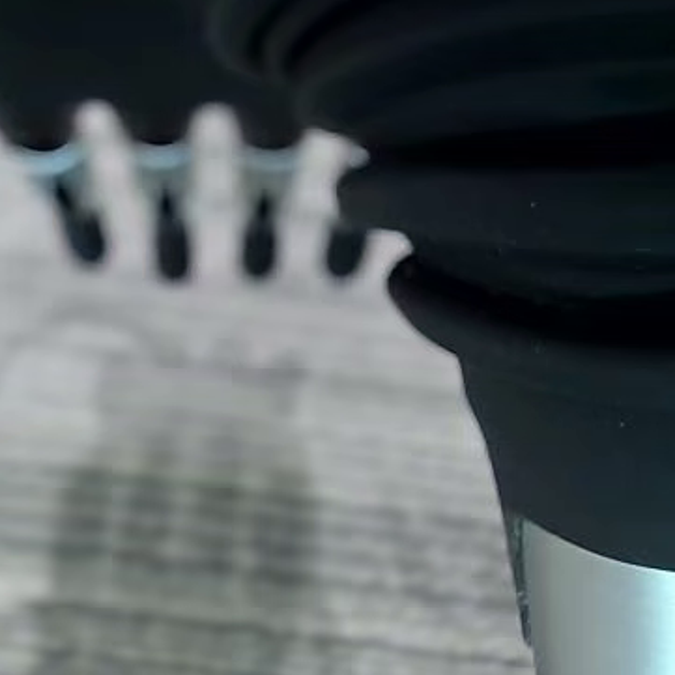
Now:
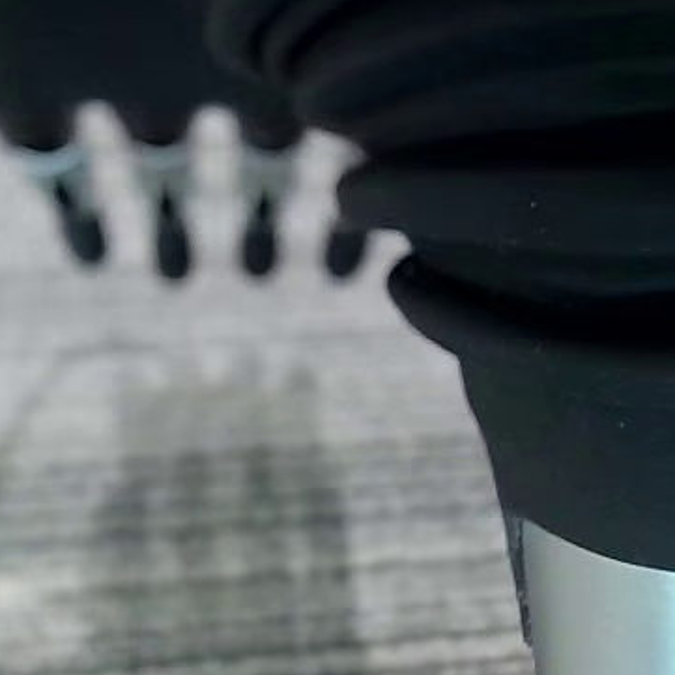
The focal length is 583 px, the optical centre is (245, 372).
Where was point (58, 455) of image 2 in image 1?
[59, 455]
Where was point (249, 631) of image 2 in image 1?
out of view
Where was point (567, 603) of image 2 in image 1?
on the gripper
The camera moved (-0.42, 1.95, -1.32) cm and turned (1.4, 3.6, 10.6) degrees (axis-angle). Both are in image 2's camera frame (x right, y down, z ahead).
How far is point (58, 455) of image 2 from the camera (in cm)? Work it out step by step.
In image 1: (59, 455)
Lens distortion: small
With the camera's turn undone = (59, 455) rotated by (-1.4, -3.6, -10.6) degrees = (37, 509)
Disparity in y = 509 - 455 = 54 px
Pixels from centre = 509 - 372 = 137 px
Depth = (focal length · move down - pixels from centre · move ahead) / disparity = (583 · 1.95 - 137 · (-1.32)) / 54 = (1136.85 - (-180.84)) / 54 = 1317.69 / 54 = 24.4 cm
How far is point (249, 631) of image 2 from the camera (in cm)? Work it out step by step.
In image 1: out of view, so can't triangulate
Estimated depth ≈ 21.9 cm
